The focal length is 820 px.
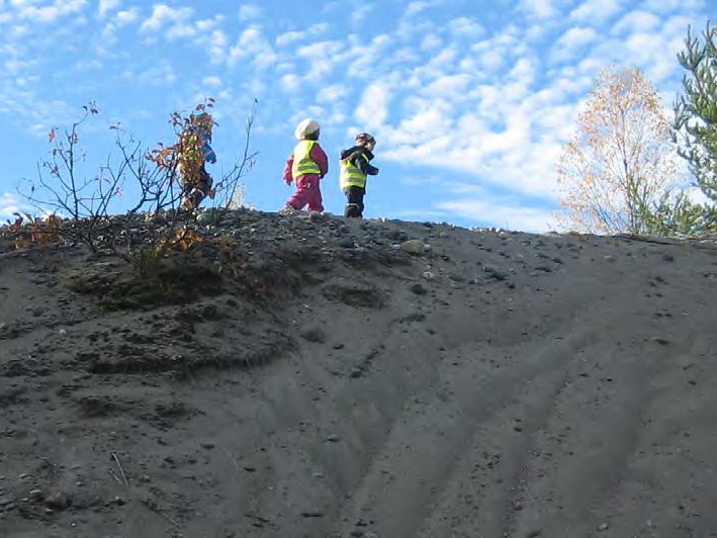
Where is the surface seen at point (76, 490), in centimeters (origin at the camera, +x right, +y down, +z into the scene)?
(-106, 84, 315)

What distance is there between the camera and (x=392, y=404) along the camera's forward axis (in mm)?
4028

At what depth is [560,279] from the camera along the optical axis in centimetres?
545

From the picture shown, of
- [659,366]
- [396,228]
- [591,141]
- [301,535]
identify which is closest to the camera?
[301,535]

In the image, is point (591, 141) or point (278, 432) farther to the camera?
point (591, 141)

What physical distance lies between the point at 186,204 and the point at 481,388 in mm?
2100

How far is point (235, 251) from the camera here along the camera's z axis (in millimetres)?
4789

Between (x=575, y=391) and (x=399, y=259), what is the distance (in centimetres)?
165

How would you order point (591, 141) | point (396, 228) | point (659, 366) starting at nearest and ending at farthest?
point (659, 366)
point (396, 228)
point (591, 141)

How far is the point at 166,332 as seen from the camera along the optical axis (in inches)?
163

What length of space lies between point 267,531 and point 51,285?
2107 millimetres

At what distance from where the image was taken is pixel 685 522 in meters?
3.25

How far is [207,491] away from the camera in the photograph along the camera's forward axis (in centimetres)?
331

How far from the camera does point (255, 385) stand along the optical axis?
13.1ft

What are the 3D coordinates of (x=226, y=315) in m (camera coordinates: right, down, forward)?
(-0.70, 0.24, 4.37)

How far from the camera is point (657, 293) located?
5285 millimetres

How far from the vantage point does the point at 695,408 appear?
13.2 feet

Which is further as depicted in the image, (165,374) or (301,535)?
(165,374)

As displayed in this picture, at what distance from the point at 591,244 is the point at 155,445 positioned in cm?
392

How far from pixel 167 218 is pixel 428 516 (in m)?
2.85

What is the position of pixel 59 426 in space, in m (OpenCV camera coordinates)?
(-1.25, 0.66, 3.50)

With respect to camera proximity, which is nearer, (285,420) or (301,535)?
(301,535)

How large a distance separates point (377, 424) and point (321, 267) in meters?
1.43
